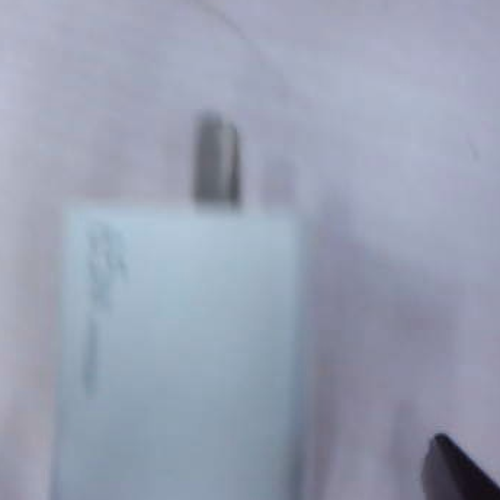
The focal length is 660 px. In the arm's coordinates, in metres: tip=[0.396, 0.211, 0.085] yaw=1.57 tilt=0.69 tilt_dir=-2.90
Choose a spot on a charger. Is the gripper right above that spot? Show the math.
Charger: at (183, 367)
Spot straight below the gripper: (189, 429)
Error right in the picture ≈ -0.001 m
Error up in the picture ≈ 0.009 m
Picture right, in the arm's axes = (cos(yaw), sin(yaw)) = (cos(1.57), sin(1.57)) = (0.001, 1.000)
Picture up, in the arm's axes = (-sin(yaw), cos(yaw)) = (-1.000, 0.001)
Move = error right · picture right + error up · picture up = -0.001 · (0.001, 1.000) + 0.009 · (-1.000, 0.001) = (-0.009, -0.001) m
New position = tip + move = (0.396, 0.211) + (-0.009, -0.001) = (0.387, 0.210) m
Length of the move = √((-0.009)² + (-0.001)²) = 0.009 m
Lined up (within 0.02 m)? 0.009 < 0.02, so yes
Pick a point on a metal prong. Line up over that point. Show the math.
Metal prong: at (218, 160)
Spot straight below the gripper: (189, 429)
Error right in the picture ≈ -0.004 m
Error up in the picture ≈ 0.048 m
Picture right, in the arm's axes = (cos(yaw), sin(yaw)) = (cos(1.57), sin(1.57)) = (0.001, 1.000)
Picture up, in the arm's axes = (-sin(yaw), cos(yaw)) = (-1.000, 0.001)
Move = error right · picture right + error up · picture up = -0.004 · (0.001, 1.000) + 0.048 · (-1.000, 0.001) = (-0.048, -0.004) m
New position = tip + move = (0.396, 0.211) + (-0.048, -0.004) = (0.348, 0.207) m
Length of the move = √((-0.048)² + (-0.004)²) = 0.048 m
Lined up before the move (within 0.02 m)? 0.048 ≥ 0.02, so no
